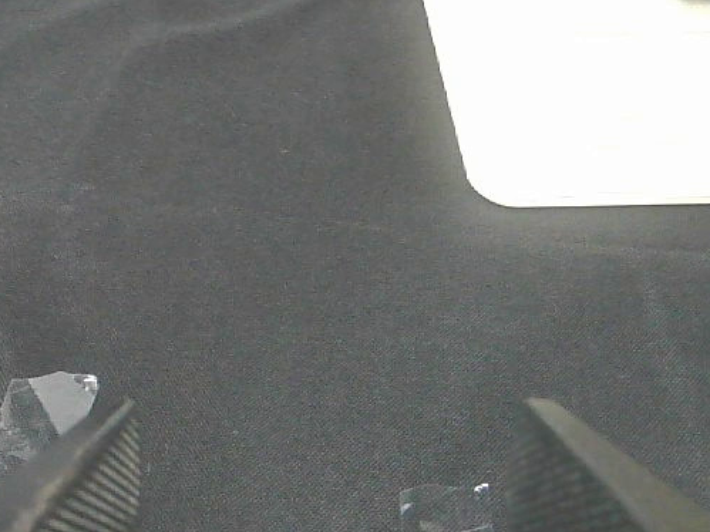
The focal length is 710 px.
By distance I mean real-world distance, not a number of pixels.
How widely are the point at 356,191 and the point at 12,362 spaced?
0.735 ft

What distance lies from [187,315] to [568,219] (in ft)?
0.806

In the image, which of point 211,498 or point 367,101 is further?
point 367,101

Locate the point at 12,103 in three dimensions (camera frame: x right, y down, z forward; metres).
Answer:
(-0.227, -0.108, 0.466)

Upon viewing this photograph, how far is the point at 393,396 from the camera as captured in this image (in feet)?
1.207

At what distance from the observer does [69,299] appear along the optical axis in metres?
0.382

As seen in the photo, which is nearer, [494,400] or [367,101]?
[494,400]

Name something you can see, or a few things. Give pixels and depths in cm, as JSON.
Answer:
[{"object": "white box", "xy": [602, 80], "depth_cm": 39.1}]

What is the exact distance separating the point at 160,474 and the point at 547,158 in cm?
28.6

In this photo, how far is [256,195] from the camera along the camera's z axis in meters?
0.445

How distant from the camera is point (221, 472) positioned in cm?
33.5

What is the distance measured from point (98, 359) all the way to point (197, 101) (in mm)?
207

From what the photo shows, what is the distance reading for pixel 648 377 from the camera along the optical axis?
390mm

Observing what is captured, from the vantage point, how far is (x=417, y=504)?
336 millimetres

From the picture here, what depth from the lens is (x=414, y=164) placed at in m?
0.479

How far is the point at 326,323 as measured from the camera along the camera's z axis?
0.392 m

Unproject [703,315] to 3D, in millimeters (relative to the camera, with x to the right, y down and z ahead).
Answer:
(199, 28, 421)
